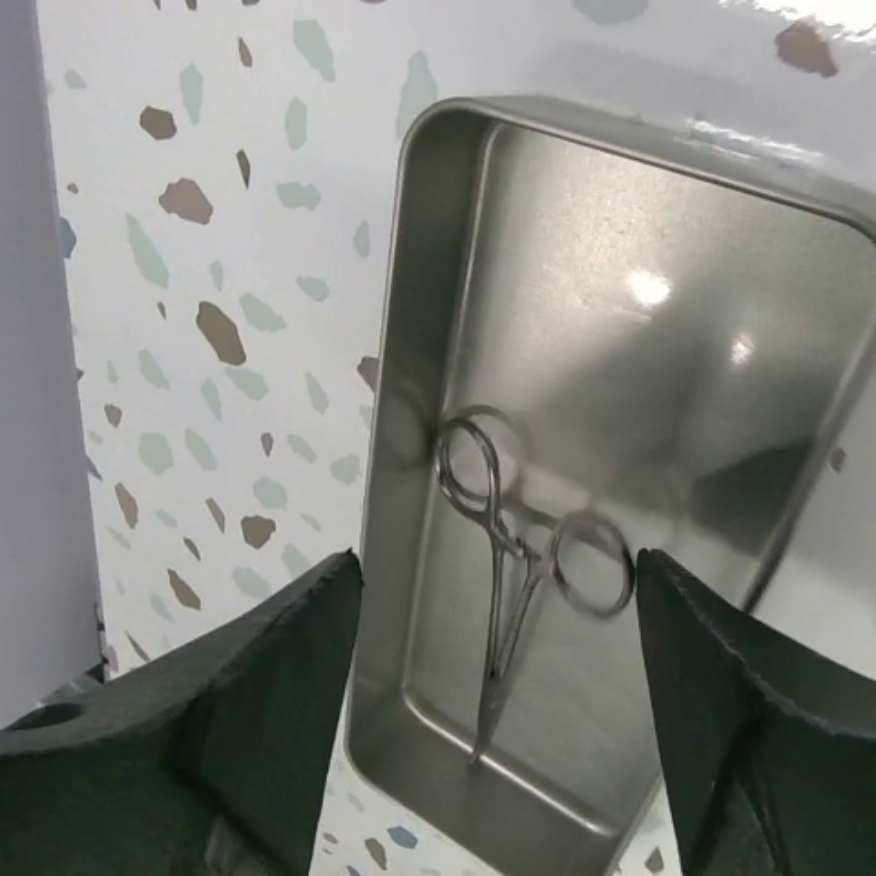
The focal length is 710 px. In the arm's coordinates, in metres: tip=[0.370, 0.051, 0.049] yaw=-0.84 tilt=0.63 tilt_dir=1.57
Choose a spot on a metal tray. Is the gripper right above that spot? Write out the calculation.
Metal tray: at (670, 305)
Spot straight below the gripper: (568, 492)
Error right in the image ≈ 0.022 m
Error up in the image ≈ 0.050 m
Image right, in the arm's axes = (cos(yaw), sin(yaw)) = (cos(-0.84), sin(-0.84)) = (0.667, -0.745)
Image up, in the arm's axes = (-sin(yaw), cos(yaw)) = (0.745, 0.667)
Move = error right * image right + error up * image up = 0.022 * (0.667, -0.745) + 0.050 * (0.745, 0.667) = (0.052, 0.017) m
Target = tip + move = (0.370, 0.051) + (0.052, 0.017) = (0.422, 0.068) m
Length of the move = sqrt(0.052^2 + 0.017^2) = 0.055 m
Lined up (within 0.02 m)? 0.055 >= 0.02, so no
